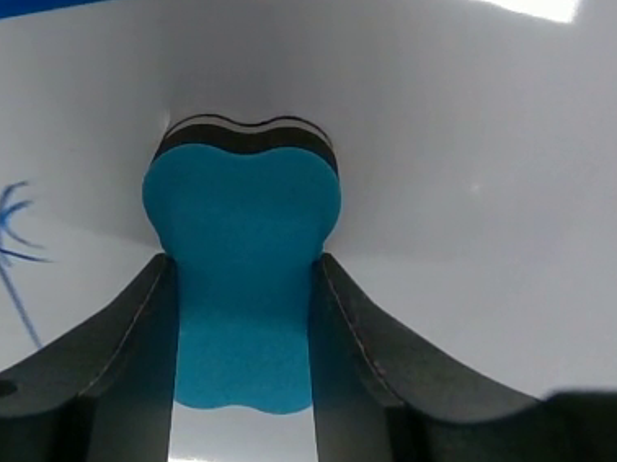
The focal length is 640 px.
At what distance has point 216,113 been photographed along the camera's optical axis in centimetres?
14.0

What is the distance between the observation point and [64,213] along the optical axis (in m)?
0.152

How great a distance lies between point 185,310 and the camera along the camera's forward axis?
13.9 centimetres

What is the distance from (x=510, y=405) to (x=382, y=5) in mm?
91

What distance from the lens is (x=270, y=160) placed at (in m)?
0.124

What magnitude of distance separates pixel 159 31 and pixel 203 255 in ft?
0.158

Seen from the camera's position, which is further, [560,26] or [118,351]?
[560,26]

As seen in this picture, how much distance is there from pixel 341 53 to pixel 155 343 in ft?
0.237

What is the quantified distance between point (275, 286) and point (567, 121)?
0.245ft

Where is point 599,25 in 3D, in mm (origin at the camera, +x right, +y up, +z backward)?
(60, 43, -135)

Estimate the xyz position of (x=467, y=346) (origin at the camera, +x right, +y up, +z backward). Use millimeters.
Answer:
(43, -31, -179)

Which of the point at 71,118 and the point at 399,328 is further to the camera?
the point at 71,118

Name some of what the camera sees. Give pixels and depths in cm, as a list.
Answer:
- bright-blue eraser (239, 270): 13.5 cm

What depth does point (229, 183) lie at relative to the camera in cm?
12.6

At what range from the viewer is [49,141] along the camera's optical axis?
0.142 meters

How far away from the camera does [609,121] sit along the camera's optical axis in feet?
0.479

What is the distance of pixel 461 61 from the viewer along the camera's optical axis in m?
0.137

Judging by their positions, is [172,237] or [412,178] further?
[412,178]
